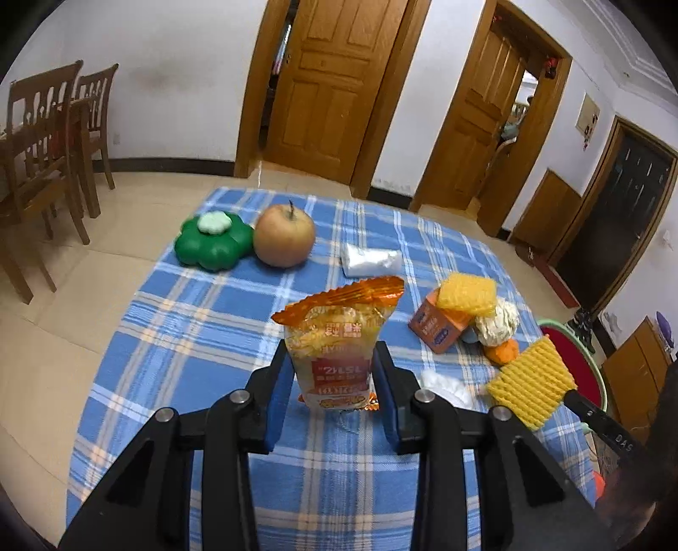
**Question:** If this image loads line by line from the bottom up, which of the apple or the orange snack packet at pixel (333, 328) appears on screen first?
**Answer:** The orange snack packet.

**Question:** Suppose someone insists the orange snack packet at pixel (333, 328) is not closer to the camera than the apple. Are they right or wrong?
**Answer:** Wrong.

